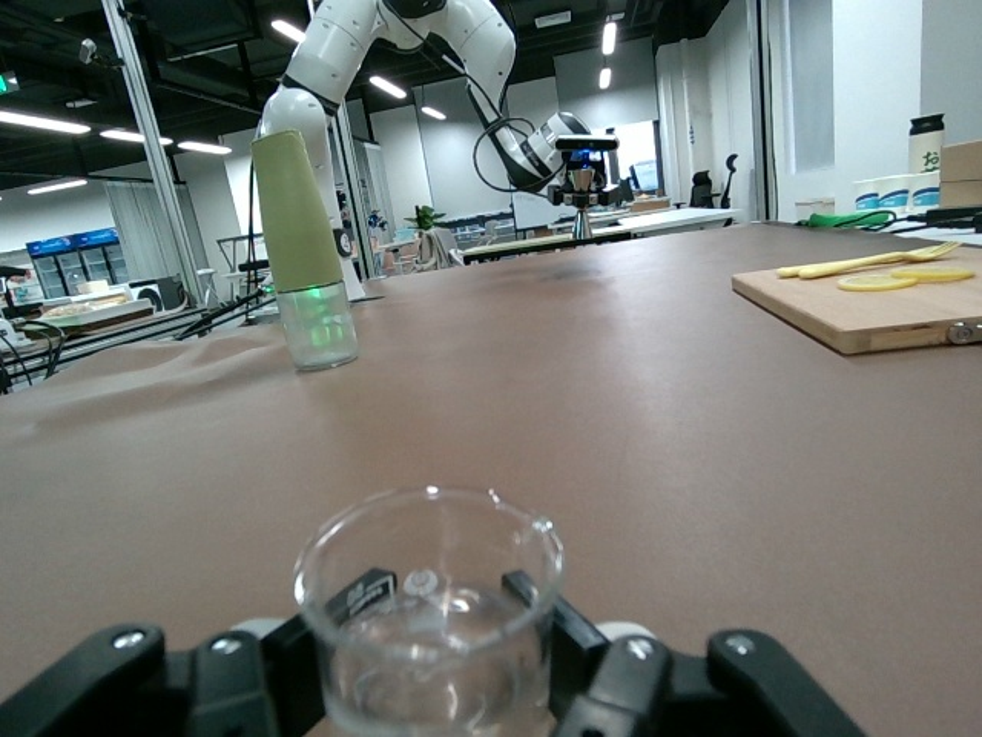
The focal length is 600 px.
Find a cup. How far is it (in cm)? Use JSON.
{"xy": [404, 579], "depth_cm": 15.3}
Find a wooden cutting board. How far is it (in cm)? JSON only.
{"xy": [915, 315], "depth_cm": 39.3}
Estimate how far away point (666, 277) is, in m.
0.873
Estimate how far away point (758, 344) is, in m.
0.445
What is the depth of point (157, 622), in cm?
21.1
